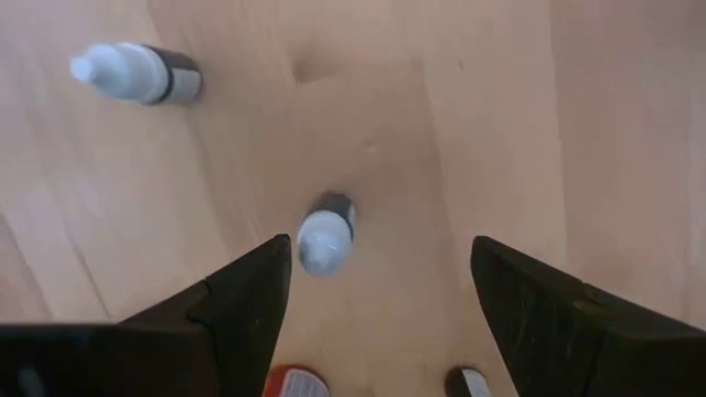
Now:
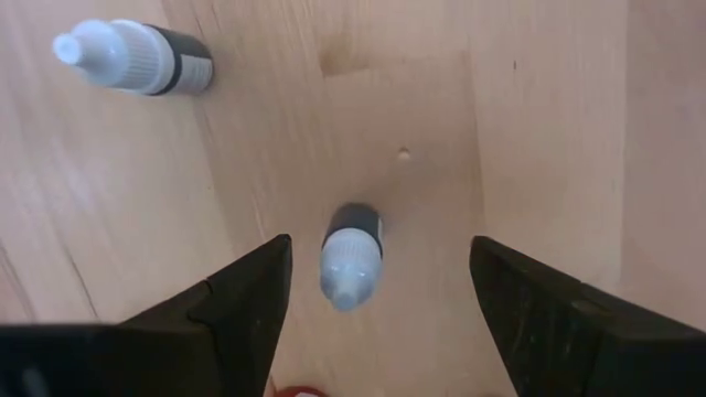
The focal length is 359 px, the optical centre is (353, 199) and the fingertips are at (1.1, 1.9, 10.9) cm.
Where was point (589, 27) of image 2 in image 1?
[520, 30]
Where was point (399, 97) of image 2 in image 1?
[364, 98]
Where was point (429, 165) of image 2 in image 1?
[393, 157]
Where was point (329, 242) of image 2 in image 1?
[305, 223]
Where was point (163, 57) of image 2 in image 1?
[158, 72]
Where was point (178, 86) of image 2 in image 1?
[171, 96]
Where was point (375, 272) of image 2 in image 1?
[344, 245]
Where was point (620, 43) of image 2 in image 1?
[548, 44]
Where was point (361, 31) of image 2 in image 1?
[328, 42]
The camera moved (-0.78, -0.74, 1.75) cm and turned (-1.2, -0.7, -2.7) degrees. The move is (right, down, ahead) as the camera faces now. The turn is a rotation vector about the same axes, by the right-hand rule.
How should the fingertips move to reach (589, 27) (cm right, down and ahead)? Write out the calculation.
Same point in image 1: (520, 30)
Lens distortion: small
Without the rotation = (520, 30) rotated by (1.2, 0.7, 2.7) degrees = (535, 28)
Shift in x = 535 − 589 = -54 px
Pixels from centre = 535 − 353 = 182 px
Depth = (focal length × move right − pixels from centre × move ahead) / shift = (359 × (-0.78) − 182 × 1.75) / (-54) = (-280.02 − 318.5) / (-54) = -598.52 / (-54) = 11.1 cm
Right of the camera = (x − centre x) × depth / focal length = (589 − 353) × 11.1 / 359 = 7.3 cm
Down from the camera = (y − centre y) × depth / focal length = (27 − 199) × 11.1 / 359 = -5.3 cm
From the fingertips = (right, down, depth) − fingertips = (7.3, -5.3, 11.1) − (1.1, 1.9, 10.9) = (6.2, -7.2, 0.2) cm
Would the fingertips close on that exact spot? no
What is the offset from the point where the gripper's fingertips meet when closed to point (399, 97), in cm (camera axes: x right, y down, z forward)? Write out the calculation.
Same point in image 1: (364, 98)
Lens distortion: small
Without the rotation = (364, 98) rotated by (1.2, 0.7, 2.7) degrees = (373, 91)
Shift in x = 373 − 399 = -26 px
Pixels from centre = 373 − 353 = 20 px
Depth = (focal length × move right − pixels from centre × move ahead) / shift = (359 × (-0.78) − 20 × 1.75) / (-26) = (-280.02 − 35) / (-26) = -315.02 / (-26) = 12.1 cm
Right of the camera = (x − centre x) × depth / focal length = (399 − 353) × 12.1 / 359 = 1.6 cm
Down from the camera = (y − centre y) × depth / focal length = (97 − 199) × 12.1 / 359 = -3.4 cm
From the fingertips = (right, down, depth) − fingertips = (1.6, -3.4, 12.1) − (1.1, 1.9, 10.9) = (0.5, -5.3, 1.2) cm
Would the fingertips close on that exact spot? no
